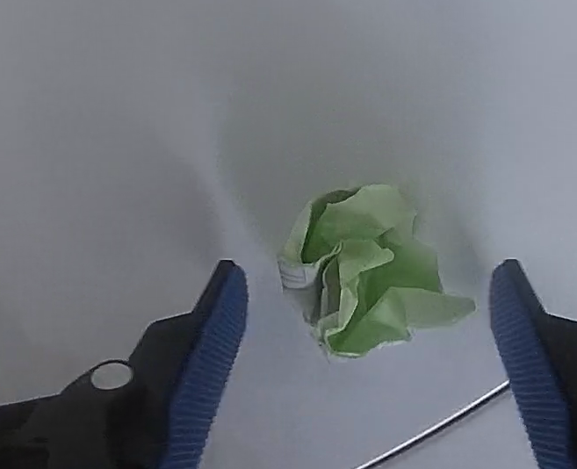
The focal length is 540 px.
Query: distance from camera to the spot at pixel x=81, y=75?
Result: It's 16.4 cm away.
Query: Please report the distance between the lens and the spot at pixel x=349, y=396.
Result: 13.3 cm.
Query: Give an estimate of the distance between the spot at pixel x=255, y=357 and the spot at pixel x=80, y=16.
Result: Looks like 12.7 cm.
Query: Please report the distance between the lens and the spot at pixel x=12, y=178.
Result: Approximately 16.4 cm.
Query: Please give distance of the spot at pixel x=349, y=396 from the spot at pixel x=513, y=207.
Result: It's about 6.4 cm.
